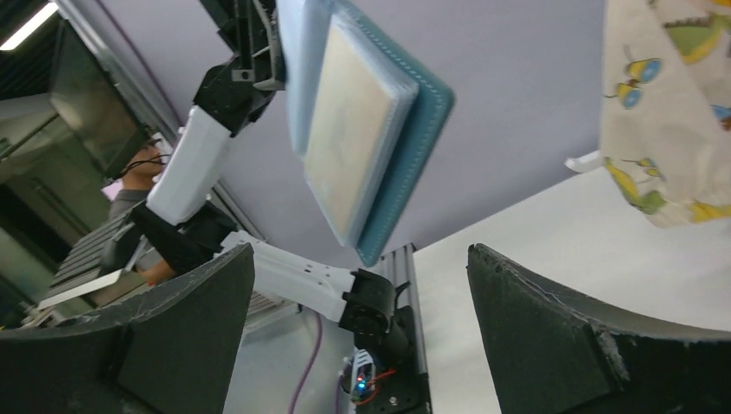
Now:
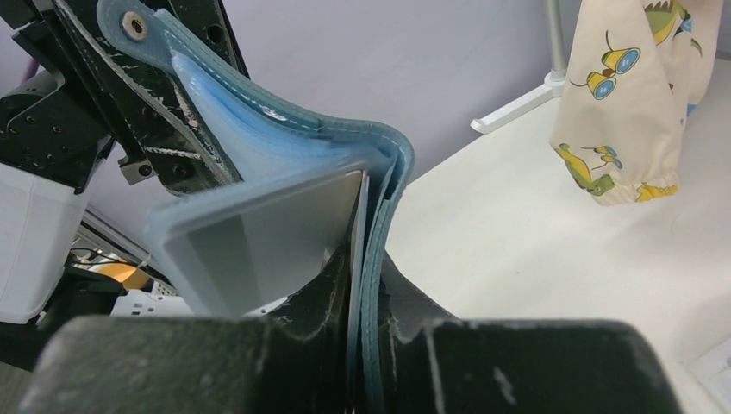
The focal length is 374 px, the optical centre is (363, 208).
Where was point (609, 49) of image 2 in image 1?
[630, 61]
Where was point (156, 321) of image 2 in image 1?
on the gripper
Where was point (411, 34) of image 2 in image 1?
[503, 75]
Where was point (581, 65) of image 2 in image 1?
[609, 79]
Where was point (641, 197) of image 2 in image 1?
[696, 216]
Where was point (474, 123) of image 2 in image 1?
[569, 161]
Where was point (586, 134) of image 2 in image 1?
[624, 146]
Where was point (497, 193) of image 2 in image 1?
[577, 227]
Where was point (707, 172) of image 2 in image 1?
out of view
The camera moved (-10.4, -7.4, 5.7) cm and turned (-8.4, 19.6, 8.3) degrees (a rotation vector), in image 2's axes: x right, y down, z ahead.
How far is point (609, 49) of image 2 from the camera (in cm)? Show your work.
Match in image 1: (630, 61)
Lens distortion: small
Without the rotation = (630, 61) rotated by (8.4, -19.6, -8.3) degrees = (457, -4)
Disparity in x = 457 - 609 = -152 px
Pixels from centre = 457 - 363 = 94 px
Depth = (focal length × move right - pixels from centre × move ahead) / disparity = (374 × (-10.4) - 94 × 5.7) / (-152) = (-3889.6 - 535.8) / (-152) = -4425.4 / (-152) = 29.1 cm
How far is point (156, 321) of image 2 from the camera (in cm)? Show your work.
Match in image 1: it moves with the camera, so can't triangulate
Depth ≈ 3.4 cm
